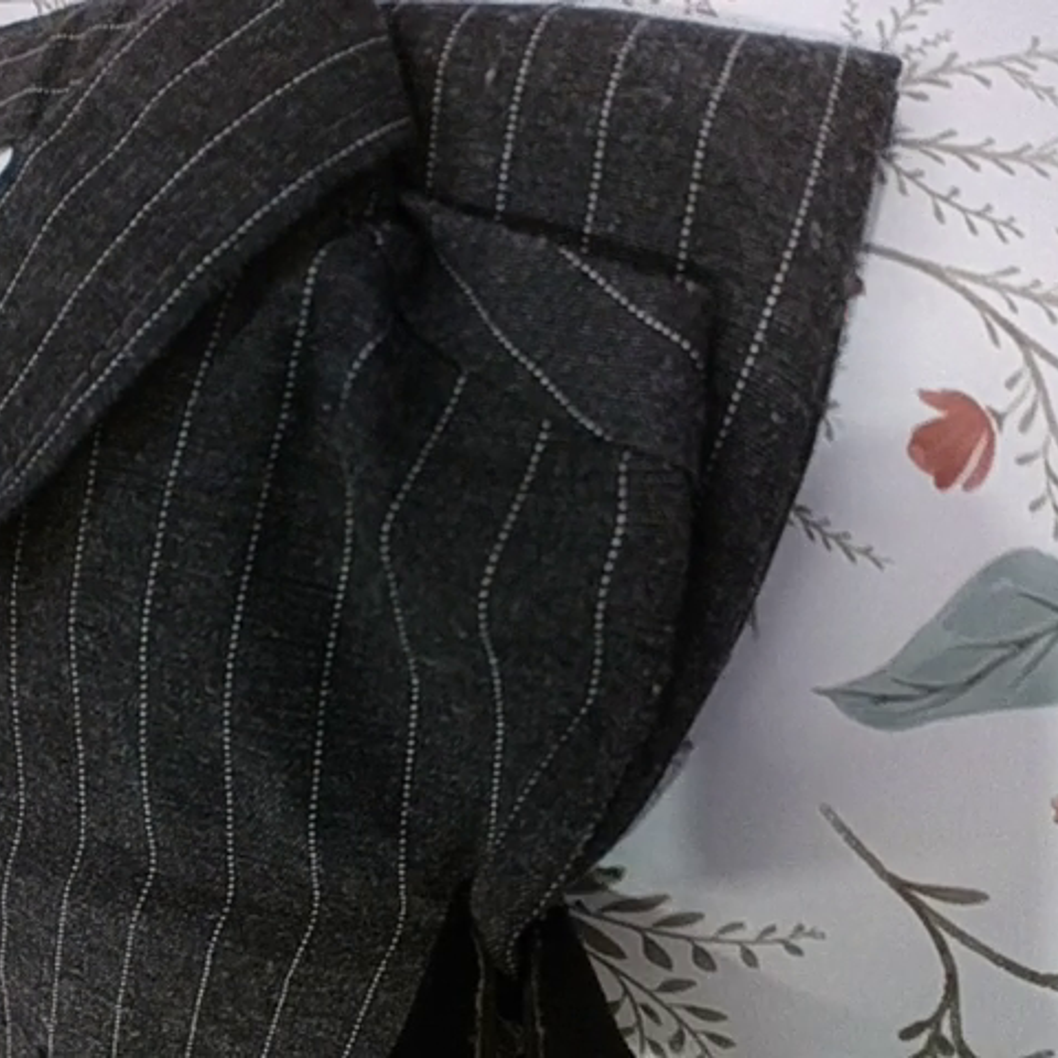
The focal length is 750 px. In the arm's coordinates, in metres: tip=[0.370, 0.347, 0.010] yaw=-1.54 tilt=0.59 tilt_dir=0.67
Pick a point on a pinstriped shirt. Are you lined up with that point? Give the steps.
Pinstriped shirt: pixel (287, 516)
Where the gripper would land: (516, 901)
Error right in the picture ~ -0.018 m
Error up in the picture ~ 0.054 m
Picture right, in the arm's axes = (cos(yaw), sin(yaw)) = (cos(-1.54), sin(-1.54)) = (0.031, -1.000)
Picture up, in the arm's axes = (-sin(yaw), cos(yaw)) = (1.000, 0.031)
Move = error right * picture right + error up * picture up = -0.018 * (0.031, -1.000) + 0.054 * (1.000, 0.031) = (0.053, 0.020) m
New position = tip + move = (0.370, 0.347) + (0.053, 0.020) = (0.423, 0.367) m
Distance to move = sqrt(0.053**2 + 0.020**2) = 0.057 m
Lined up (within 0.02 m)? 0.057 >= 0.02, so no
